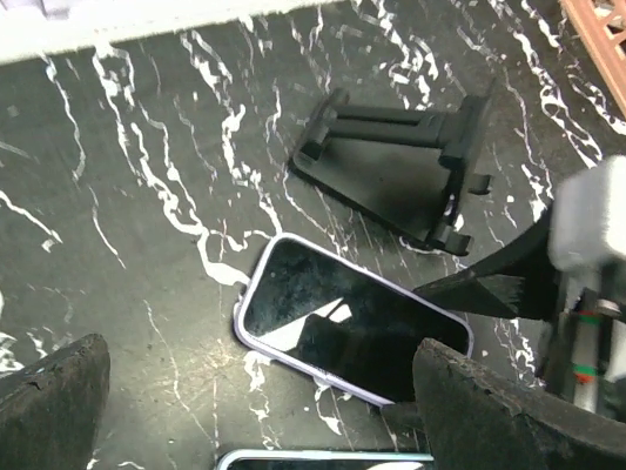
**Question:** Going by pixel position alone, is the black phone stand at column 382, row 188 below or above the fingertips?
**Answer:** Above

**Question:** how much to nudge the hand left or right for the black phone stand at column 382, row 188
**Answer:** Right by 8.1 cm

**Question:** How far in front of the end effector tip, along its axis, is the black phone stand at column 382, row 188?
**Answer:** 19.5 cm

